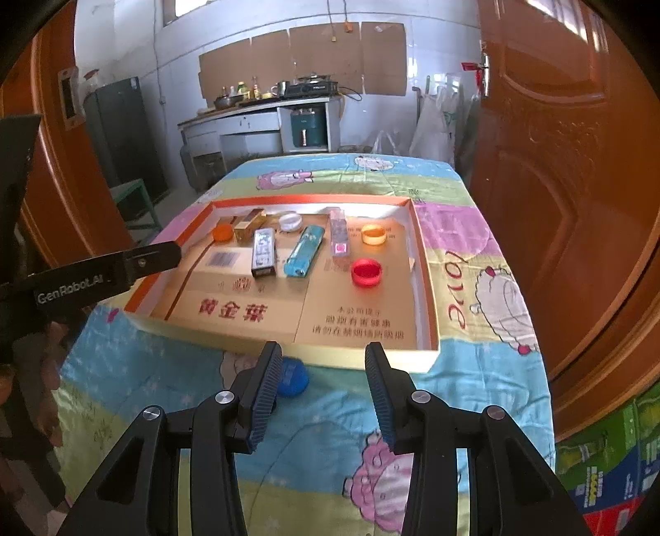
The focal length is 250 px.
viewer distance to point x=173, y=445 (metres): 0.060
est. distance point x=418, y=332 to point x=173, y=229 (metres): 0.402
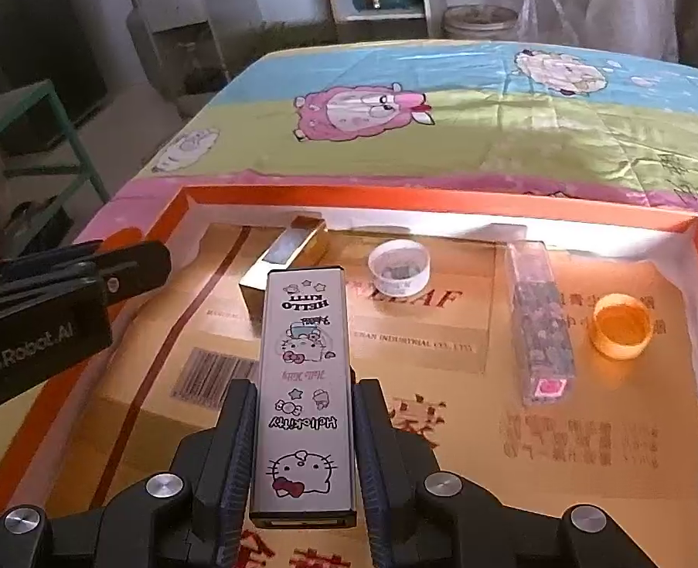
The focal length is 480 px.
viewer distance to point x=93, y=142 (metres): 2.023
est. distance point x=257, y=254 to point x=45, y=39 (metres): 2.578
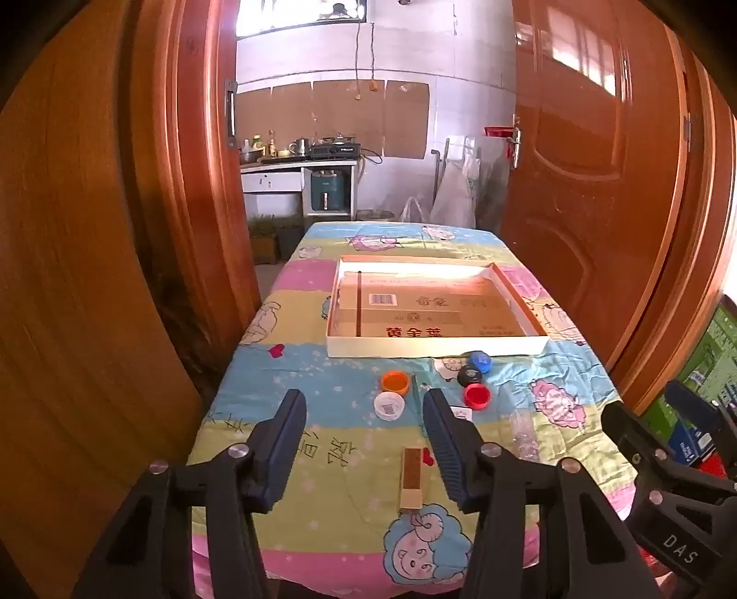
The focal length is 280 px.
viewer distance to point x=514, y=421 (metres): 0.265
est. distance point x=514, y=421 to point x=260, y=480 (metres): 0.283
